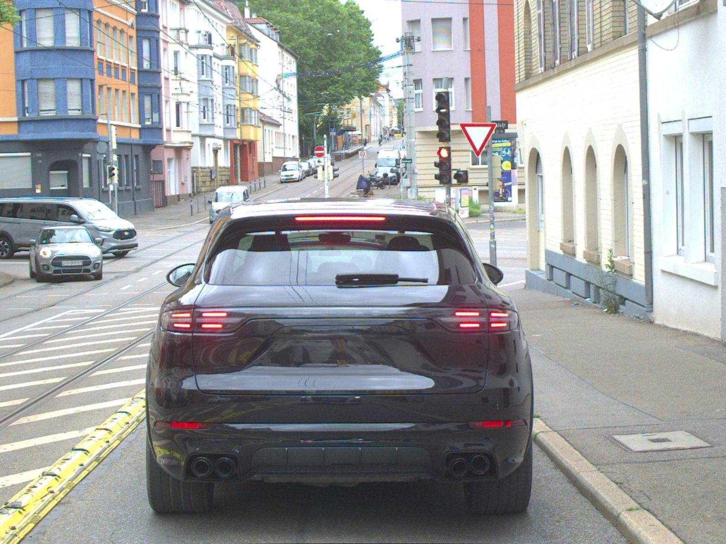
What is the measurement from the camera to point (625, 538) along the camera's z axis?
768 cm

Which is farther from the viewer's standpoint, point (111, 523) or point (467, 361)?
point (111, 523)

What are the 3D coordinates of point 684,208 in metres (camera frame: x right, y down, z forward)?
(4.12, -0.81, 19.99)

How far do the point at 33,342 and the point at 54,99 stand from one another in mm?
54370

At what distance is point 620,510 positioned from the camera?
818 cm

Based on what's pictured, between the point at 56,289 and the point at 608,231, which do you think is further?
the point at 56,289

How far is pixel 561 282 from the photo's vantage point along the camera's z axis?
31.0 meters

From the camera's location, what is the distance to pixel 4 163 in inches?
2980

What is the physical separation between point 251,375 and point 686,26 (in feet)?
42.7

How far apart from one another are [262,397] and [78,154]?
69687 mm

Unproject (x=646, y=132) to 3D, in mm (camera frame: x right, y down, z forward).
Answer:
(4003, -1955, 21937)

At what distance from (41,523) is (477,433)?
2273 millimetres

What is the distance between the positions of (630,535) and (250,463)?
76.8 inches

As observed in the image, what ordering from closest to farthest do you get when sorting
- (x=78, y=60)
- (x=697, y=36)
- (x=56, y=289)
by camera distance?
(x=697, y=36) → (x=56, y=289) → (x=78, y=60)

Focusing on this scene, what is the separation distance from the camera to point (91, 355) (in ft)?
61.8

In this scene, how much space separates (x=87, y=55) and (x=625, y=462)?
67612 millimetres

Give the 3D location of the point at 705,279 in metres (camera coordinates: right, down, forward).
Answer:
(4.01, 0.09, 18.22)

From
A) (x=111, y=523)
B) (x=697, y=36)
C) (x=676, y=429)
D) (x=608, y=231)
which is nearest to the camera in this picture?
(x=111, y=523)

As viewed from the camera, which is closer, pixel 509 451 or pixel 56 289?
pixel 509 451

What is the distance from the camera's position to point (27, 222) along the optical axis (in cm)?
5208

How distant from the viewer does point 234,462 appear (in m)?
7.21

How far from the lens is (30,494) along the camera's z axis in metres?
8.94

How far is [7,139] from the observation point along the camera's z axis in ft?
247
